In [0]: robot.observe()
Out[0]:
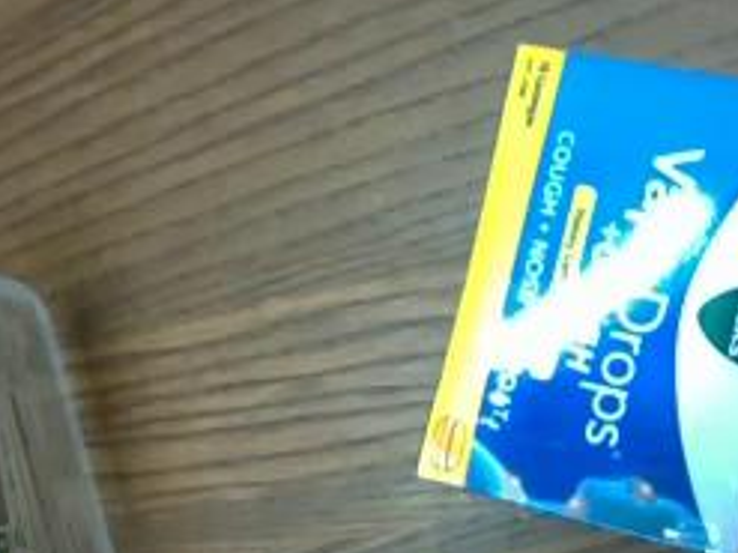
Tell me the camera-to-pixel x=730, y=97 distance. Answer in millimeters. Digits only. 228
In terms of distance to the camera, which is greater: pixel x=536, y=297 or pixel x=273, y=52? pixel x=273, y=52
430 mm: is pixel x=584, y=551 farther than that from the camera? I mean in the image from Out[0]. No.
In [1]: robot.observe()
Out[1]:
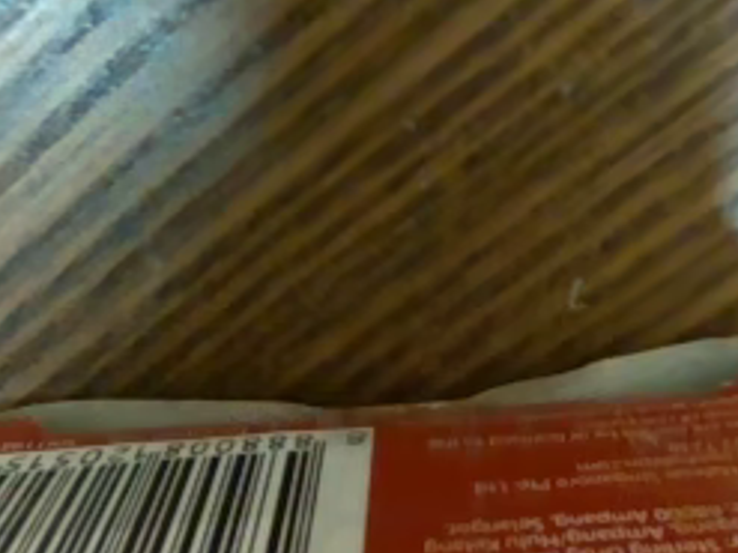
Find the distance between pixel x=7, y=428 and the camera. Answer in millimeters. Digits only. 79
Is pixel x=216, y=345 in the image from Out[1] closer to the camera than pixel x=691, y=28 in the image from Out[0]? Yes.
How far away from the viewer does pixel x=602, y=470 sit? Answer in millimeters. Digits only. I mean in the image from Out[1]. 62
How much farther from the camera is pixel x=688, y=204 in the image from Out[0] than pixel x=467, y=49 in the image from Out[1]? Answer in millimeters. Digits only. 156
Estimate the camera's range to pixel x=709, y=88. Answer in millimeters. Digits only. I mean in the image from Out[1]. 72
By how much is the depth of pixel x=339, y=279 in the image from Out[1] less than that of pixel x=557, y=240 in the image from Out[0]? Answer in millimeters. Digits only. 157
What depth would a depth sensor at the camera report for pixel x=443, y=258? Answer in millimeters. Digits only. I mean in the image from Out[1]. 78
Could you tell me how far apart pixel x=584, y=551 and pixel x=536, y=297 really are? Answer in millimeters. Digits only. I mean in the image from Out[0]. 75
